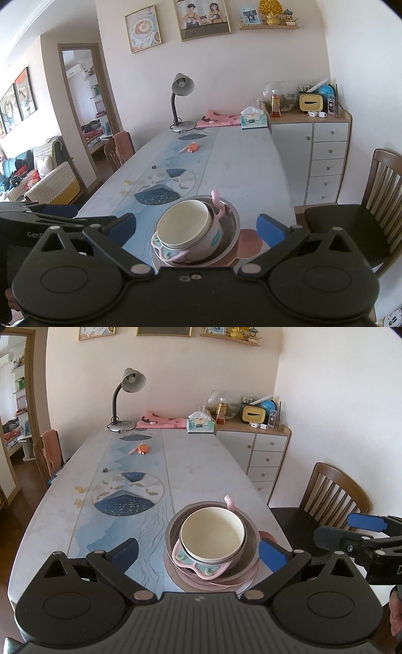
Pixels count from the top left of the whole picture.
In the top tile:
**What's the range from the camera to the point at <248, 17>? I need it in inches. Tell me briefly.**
The distance from the camera to the point at <248, 17> is 37.0 inches.

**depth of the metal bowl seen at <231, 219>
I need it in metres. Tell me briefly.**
The distance from the camera to the metal bowl seen at <231, 219> is 0.367 metres.

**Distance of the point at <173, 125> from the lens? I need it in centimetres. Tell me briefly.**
Relative to the camera, the point at <173, 125> sits at a depth of 135.6 centimetres.

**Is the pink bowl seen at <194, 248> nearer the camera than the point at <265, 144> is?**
yes

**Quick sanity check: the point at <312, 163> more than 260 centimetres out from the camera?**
no

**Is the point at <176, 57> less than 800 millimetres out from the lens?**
no

